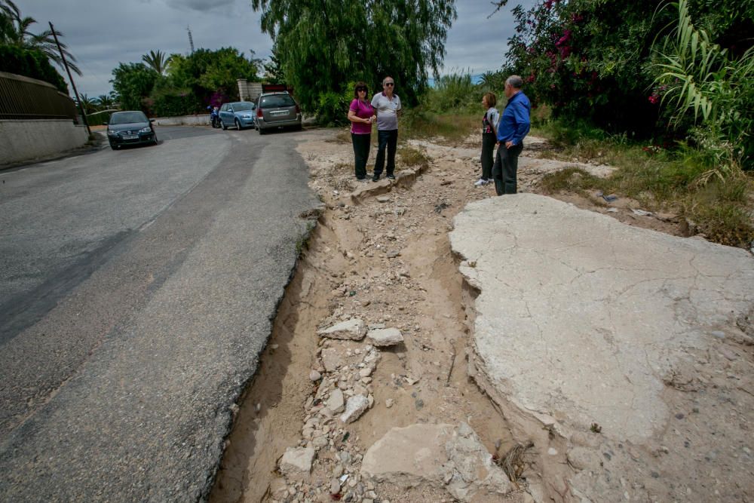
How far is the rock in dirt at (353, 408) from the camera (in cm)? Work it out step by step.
Opposite edges: (341, 421), (367, 396)
Real size ~ 23.4 cm
Size in the image = sqrt((367 - 341)**2 + (421 - 396)**2) = 36 px
Focal length ~ 350 px
Depth = focal length * real size / size in the image = 350 * 23.4 / 36 = 227.5 cm
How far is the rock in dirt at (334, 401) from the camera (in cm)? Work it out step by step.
Opposite edges: (336, 388), (336, 413)
Real size ~ 16.1 cm
Size in the image = 413 - 388 = 25 px
Depth = focal length * real size / size in the image = 350 * 16.1 / 25 = 225.4 cm
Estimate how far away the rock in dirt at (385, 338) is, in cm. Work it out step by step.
Opposite edges: (368, 338), (403, 335)
Real size ~ 27.4 cm
Size in the image = sqrt((403 - 368)**2 + (338 - 335)**2) = 35 px
Depth = focal length * real size / size in the image = 350 * 27.4 / 35 = 274.0 cm
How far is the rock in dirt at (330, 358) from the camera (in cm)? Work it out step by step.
Opposite edges: (331, 347), (331, 372)
Real size ~ 18.4 cm
Size in the image = 372 - 347 = 25 px
Depth = focal length * real size / size in the image = 350 * 18.4 / 25 = 257.6 cm
